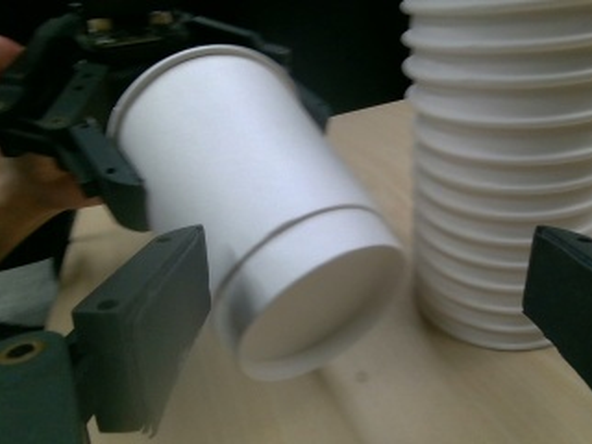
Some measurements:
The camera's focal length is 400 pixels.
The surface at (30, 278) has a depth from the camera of 61.3 in.
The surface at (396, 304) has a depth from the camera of 8.7 in.
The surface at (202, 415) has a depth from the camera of 7.2 in.
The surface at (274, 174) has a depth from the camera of 4.8 in.
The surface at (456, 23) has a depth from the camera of 5.1 in.
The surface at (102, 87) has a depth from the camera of 6.9 in.
